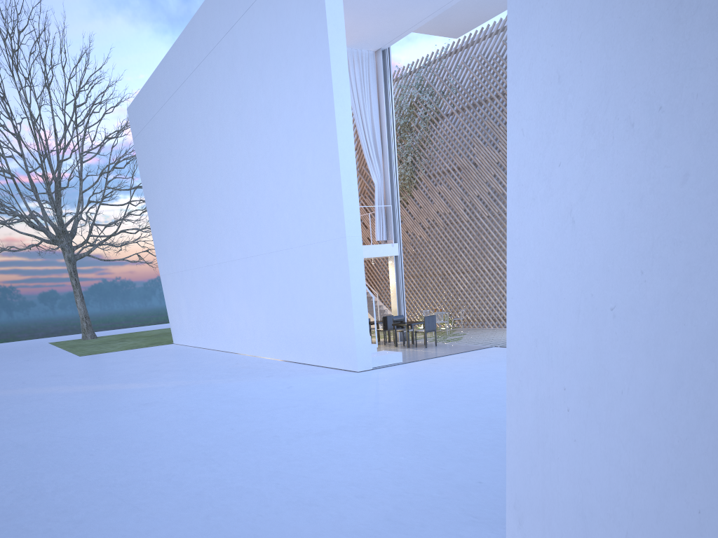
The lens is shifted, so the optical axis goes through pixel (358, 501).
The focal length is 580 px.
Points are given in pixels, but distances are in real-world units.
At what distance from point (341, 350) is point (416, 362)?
89 centimetres

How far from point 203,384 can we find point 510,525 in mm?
5374

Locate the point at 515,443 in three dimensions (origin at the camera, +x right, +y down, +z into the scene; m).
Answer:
(0.52, -0.19, 1.93)

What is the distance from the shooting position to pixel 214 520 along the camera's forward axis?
268cm

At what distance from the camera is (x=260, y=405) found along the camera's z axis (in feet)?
16.9

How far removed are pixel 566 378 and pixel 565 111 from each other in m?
0.68

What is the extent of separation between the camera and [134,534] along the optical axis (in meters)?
2.61

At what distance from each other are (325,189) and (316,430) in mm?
3350

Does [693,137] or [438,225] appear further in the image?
[438,225]

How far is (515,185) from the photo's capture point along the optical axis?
1.66 m

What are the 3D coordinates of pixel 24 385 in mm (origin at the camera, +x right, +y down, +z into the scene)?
(-4672, -1611, 8068)

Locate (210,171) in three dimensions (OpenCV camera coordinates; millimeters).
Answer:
(-2182, -4820, 8449)

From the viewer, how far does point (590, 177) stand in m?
1.46

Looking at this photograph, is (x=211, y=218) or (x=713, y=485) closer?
(x=713, y=485)

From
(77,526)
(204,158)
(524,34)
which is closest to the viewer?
(524,34)

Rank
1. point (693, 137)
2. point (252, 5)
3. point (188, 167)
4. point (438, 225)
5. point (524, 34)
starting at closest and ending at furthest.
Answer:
point (693, 137), point (524, 34), point (252, 5), point (188, 167), point (438, 225)

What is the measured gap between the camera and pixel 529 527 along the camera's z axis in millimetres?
1980

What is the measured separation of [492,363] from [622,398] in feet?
16.0

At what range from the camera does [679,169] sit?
1282 millimetres

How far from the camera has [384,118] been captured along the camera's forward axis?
7811mm

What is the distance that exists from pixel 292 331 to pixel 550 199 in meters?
6.29

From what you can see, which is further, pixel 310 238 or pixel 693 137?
pixel 310 238

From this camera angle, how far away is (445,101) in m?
9.05
